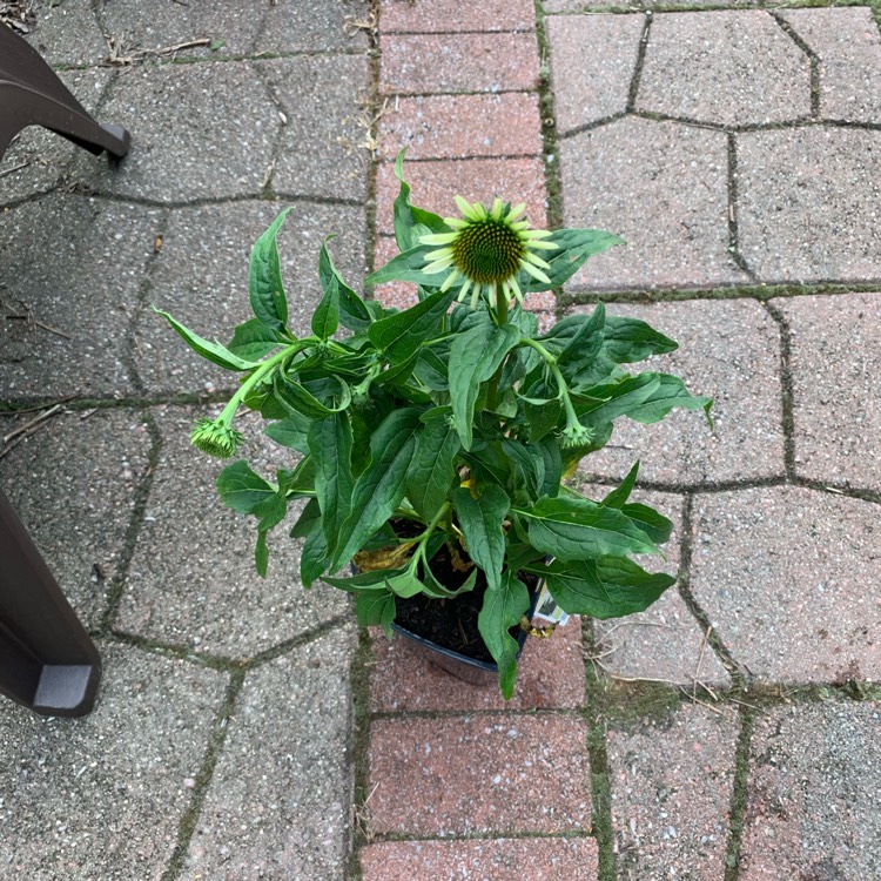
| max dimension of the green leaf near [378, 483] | 13.0 centimeters |
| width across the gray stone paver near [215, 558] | 18.9 centimeters |
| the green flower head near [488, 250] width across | 8.4 centimeters |
